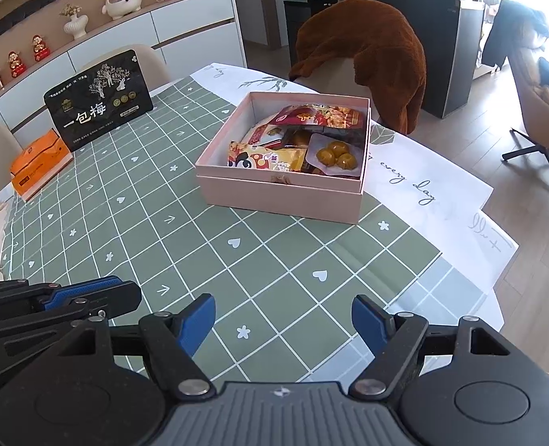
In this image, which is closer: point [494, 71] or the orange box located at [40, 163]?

The orange box located at [40, 163].

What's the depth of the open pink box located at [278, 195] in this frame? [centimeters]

34.4 cm.

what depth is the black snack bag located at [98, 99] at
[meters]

0.549 m.

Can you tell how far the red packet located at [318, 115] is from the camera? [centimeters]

40.2 cm.

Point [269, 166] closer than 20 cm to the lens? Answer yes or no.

No.

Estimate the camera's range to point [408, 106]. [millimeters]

943 mm.

